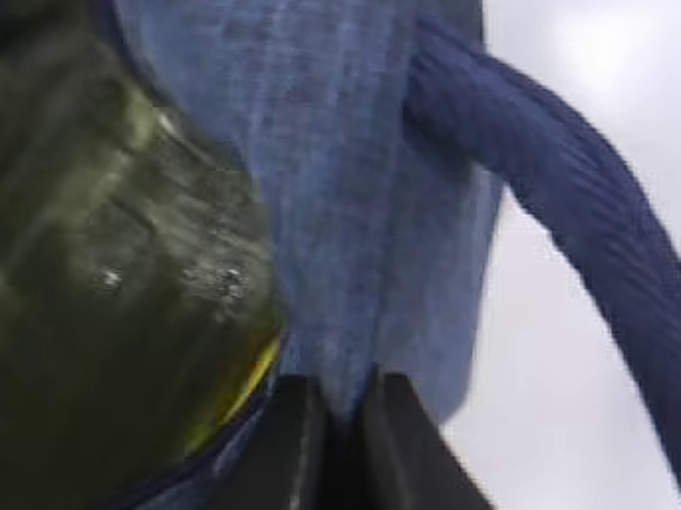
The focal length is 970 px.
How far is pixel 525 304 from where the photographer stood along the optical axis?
335 millimetres

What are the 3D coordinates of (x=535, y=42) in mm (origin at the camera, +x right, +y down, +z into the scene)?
(71, -77, 352)

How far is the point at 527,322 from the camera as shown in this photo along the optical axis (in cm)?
33.3

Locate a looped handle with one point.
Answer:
(642,346)

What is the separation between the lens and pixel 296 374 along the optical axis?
11.4 centimetres

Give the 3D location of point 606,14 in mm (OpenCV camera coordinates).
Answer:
(97, -88, 354)

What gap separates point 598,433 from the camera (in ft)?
1.065

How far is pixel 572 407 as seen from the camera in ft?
1.071

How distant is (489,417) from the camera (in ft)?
1.070

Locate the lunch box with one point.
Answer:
[6, 326]

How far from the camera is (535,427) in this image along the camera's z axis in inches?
12.81

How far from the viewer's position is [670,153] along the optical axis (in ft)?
1.124
